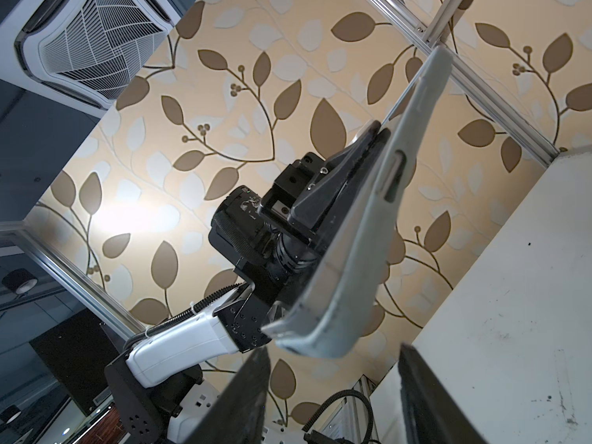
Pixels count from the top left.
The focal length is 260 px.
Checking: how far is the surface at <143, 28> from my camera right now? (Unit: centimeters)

164.2 cm

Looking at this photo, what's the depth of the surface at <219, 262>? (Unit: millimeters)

719 mm

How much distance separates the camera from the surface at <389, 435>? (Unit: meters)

0.495 m

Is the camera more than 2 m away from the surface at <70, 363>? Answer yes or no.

no

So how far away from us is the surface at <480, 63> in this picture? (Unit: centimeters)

55.9 cm

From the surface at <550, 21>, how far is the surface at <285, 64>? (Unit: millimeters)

541 mm

